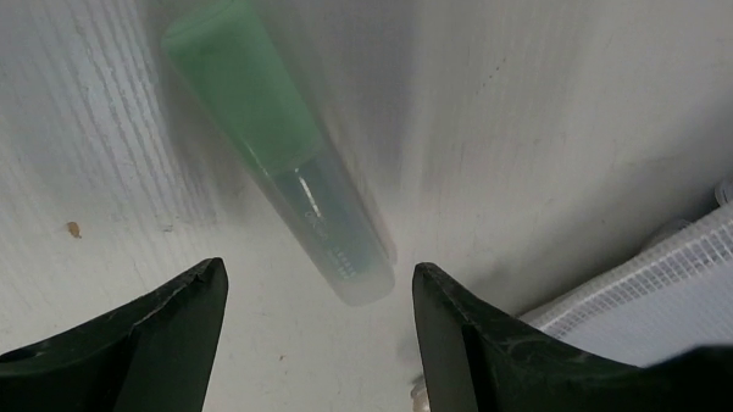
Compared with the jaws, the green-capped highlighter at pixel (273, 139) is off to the left.
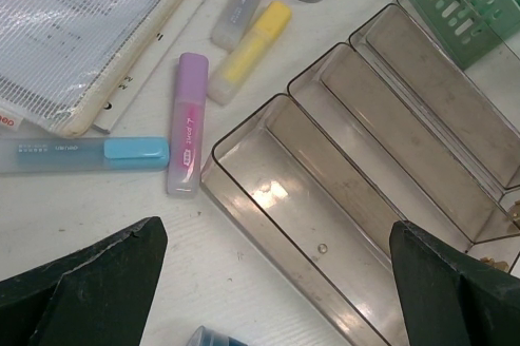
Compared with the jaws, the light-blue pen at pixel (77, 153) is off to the left.
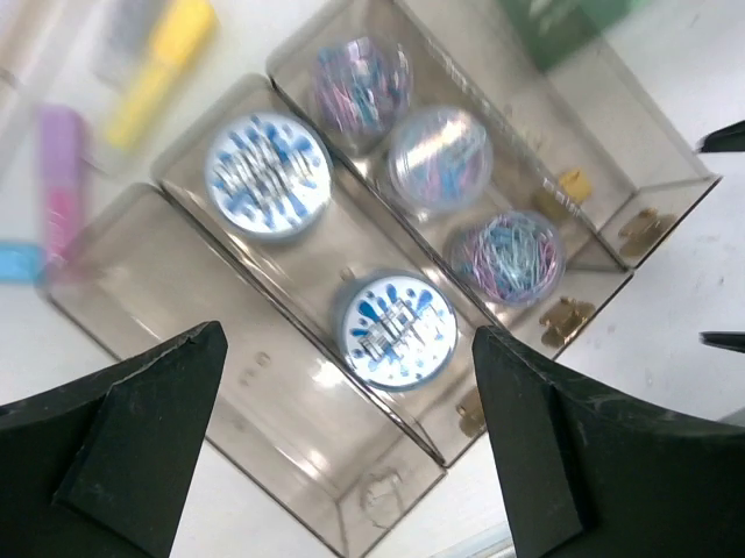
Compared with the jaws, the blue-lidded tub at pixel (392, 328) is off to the right.
